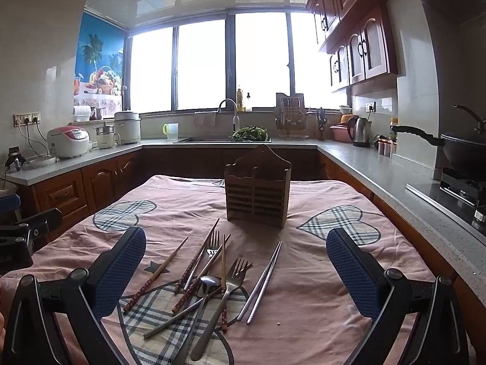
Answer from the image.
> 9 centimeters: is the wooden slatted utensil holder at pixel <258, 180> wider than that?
yes
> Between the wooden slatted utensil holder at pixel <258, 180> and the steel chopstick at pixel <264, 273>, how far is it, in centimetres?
Straight line: 21.7 centimeters.
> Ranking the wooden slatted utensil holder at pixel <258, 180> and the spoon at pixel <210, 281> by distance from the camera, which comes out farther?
I'd go with the wooden slatted utensil holder.
